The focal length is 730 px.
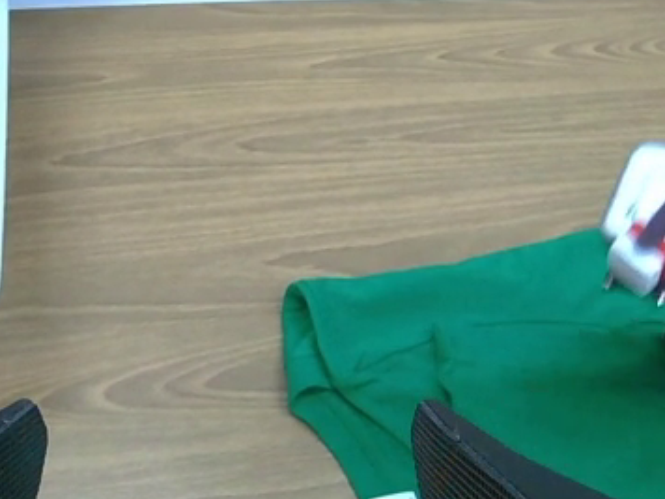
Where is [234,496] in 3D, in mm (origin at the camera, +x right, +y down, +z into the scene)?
(-52, 131, 374)

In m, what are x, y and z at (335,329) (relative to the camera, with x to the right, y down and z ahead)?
(0.001, 0.047, 0.425)

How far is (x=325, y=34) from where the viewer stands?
0.570 metres

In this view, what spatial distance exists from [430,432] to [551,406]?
31.3 cm

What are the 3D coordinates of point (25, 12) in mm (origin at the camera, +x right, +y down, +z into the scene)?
(-228, -176, 538)

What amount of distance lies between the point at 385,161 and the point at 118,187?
18.0 cm

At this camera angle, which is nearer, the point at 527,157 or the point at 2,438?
the point at 2,438

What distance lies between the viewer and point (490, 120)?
1.798 ft

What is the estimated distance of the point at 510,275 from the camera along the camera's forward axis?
0.468 meters

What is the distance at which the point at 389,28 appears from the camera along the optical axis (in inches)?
22.98

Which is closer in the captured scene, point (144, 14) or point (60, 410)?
point (60, 410)

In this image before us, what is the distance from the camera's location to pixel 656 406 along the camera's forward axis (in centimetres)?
43.8

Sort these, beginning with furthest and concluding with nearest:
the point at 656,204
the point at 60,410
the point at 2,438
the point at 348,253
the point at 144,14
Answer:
the point at 144,14 → the point at 348,253 → the point at 60,410 → the point at 656,204 → the point at 2,438

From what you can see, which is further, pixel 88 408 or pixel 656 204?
pixel 88 408

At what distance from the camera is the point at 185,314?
427mm

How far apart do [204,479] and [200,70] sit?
0.296 metres

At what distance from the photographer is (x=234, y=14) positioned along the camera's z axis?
0.568m

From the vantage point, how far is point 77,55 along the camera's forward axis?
0.523 meters

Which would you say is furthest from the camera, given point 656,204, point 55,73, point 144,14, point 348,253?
point 144,14

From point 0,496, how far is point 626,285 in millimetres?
244

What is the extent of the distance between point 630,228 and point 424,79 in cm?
29.9

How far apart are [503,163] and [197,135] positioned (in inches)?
8.33

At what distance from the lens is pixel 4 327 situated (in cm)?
40.3
